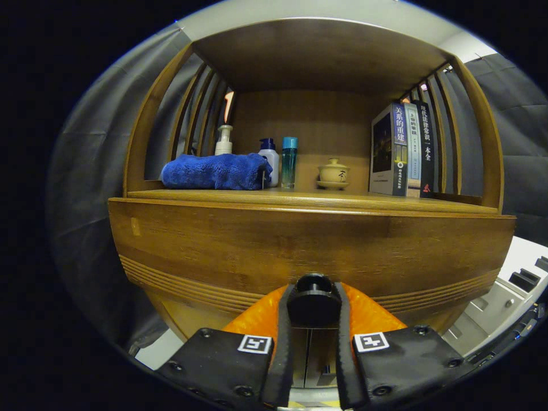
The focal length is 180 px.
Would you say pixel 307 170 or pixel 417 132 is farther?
pixel 307 170

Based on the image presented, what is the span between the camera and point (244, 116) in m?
0.543

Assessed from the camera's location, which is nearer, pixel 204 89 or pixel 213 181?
pixel 213 181

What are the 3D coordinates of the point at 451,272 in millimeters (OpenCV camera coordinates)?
(207, 97, 127)

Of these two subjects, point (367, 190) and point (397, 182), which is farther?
point (367, 190)

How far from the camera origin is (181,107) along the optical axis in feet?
1.004

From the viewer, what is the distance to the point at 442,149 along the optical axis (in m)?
0.238

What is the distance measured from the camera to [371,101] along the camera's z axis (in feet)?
1.444

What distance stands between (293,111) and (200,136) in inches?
11.74

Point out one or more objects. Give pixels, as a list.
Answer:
- round black drawer knob (313,297)
- countertop (315,198)

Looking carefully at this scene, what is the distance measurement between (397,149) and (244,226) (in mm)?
332

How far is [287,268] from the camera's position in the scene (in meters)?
0.163

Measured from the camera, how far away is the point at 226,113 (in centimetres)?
51.2

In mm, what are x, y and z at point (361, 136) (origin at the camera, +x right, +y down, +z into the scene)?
(250, -240, 468)

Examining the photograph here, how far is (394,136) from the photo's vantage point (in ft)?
0.947

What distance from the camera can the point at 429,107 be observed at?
24.8cm

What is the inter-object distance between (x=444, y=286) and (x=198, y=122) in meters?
0.608

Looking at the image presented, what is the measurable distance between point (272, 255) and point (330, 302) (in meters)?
0.077
